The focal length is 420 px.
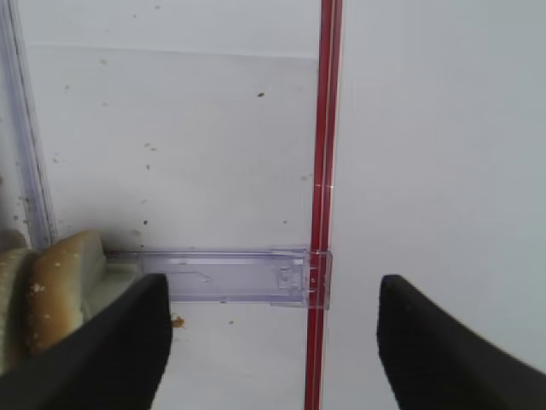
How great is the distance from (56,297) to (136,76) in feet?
0.376

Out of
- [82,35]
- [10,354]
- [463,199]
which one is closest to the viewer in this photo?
[10,354]

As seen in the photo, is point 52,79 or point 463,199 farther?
point 463,199

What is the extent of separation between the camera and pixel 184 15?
20.9 cm

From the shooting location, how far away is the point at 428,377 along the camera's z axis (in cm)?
8.5

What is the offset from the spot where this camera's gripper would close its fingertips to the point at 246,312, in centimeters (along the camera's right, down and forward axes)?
(-1.8, 4.4, 14.7)

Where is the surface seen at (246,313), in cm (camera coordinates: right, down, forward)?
(-1.9, 7.7, 26.7)

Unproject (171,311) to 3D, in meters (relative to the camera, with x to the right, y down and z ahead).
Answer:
(-0.066, 0.076, 0.266)

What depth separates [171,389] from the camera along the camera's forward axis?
28.6cm

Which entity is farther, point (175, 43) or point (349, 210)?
point (349, 210)

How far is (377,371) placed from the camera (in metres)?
0.282

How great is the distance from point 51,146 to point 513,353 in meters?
0.312

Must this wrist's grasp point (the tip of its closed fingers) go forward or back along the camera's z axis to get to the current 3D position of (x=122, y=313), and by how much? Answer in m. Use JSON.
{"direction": "back", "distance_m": 0.027}

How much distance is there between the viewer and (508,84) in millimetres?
220

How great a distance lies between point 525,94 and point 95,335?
0.758 feet

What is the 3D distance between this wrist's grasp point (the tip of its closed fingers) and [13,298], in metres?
0.121

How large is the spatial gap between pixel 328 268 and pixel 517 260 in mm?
114

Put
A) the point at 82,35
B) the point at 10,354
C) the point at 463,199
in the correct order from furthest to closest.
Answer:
the point at 463,199
the point at 82,35
the point at 10,354

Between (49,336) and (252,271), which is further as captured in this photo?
(252,271)

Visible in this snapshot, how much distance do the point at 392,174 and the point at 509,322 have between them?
0.129 metres

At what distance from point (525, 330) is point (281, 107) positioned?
0.699ft

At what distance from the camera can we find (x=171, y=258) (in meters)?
0.254

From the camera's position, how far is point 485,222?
0.246 m

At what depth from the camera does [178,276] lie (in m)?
0.258

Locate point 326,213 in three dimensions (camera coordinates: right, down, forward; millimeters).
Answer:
(30, 13, 244)

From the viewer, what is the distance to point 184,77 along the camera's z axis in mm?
219

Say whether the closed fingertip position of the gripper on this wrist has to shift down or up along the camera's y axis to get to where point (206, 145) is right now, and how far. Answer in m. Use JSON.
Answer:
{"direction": "up", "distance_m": 0.059}
